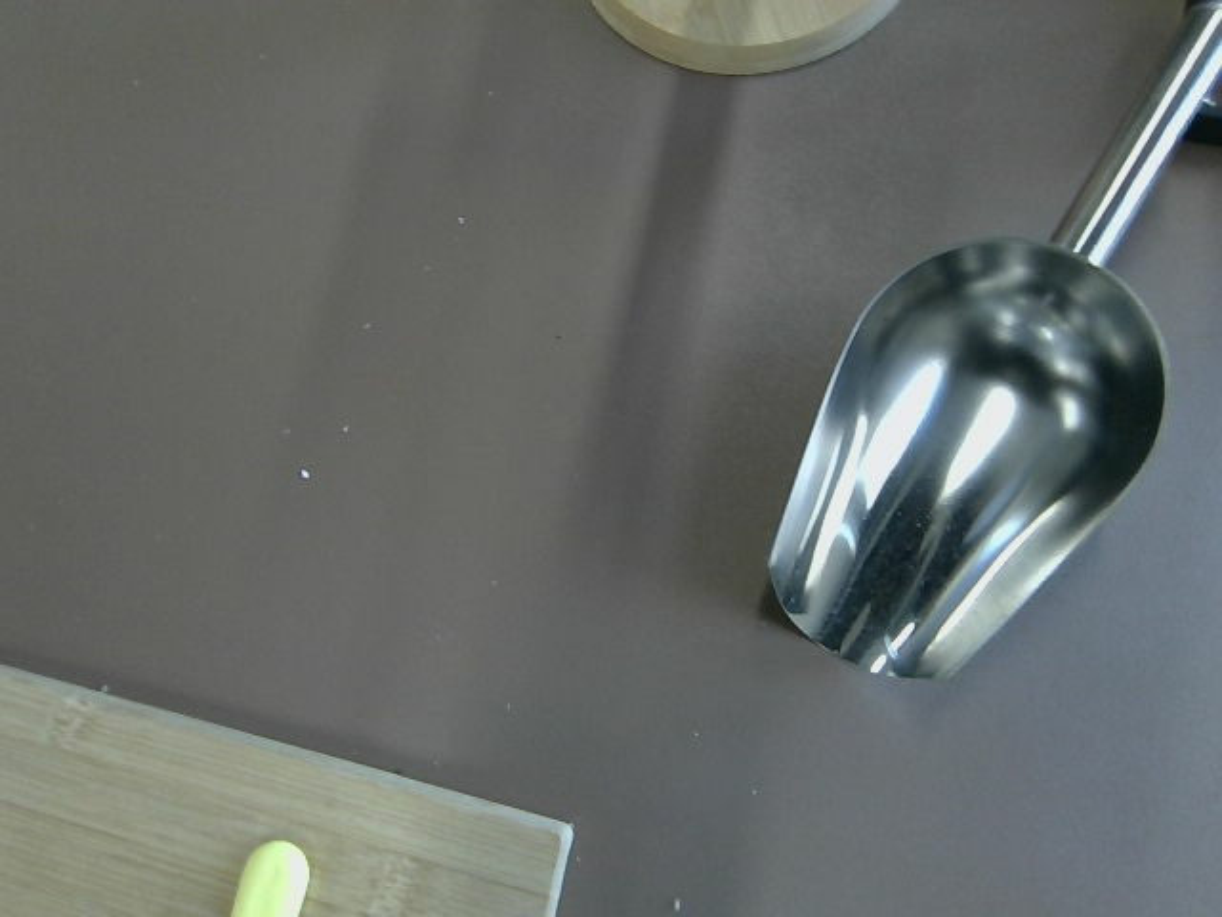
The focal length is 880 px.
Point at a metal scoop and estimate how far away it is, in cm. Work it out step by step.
Pixel: (990, 415)
Edge pixels: (945, 254), (1151, 446)
Size in pixels = √((1151 - 945)² + (446 - 254)²) = 282 px
Physical size ≈ 8.7 cm
Distance = focal length · physical size / size in pixels = 880 · 8.7 / 282 = 27.1 cm
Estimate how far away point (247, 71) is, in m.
0.388
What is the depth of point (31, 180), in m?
0.390
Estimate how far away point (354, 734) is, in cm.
32.2
